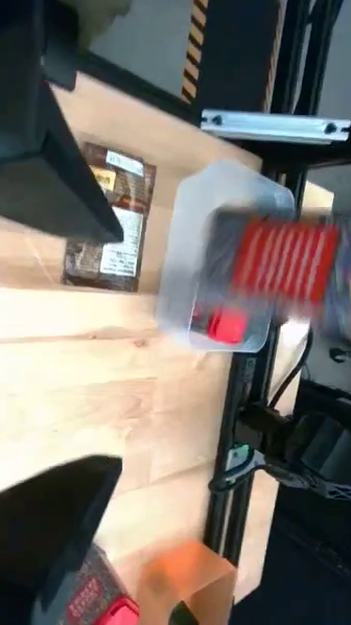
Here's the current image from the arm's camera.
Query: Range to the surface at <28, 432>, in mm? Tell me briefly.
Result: Close to 310 millimetres.
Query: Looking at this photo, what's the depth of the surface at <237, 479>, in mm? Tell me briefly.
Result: Roughly 488 millimetres from the viewpoint.
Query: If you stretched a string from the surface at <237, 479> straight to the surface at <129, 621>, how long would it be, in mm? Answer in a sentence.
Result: It comes to 222 millimetres.
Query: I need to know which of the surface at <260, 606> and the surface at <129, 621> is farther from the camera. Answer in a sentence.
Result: The surface at <260, 606> is the more distant one.
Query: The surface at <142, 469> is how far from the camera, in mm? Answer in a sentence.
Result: That's 406 millimetres.
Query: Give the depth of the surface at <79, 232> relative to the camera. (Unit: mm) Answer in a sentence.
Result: It's roughly 95 millimetres from the lens.
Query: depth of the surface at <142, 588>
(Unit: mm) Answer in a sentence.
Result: It's 427 millimetres away.
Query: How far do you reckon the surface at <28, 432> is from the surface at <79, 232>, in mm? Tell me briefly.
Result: Best guess: 276 millimetres.
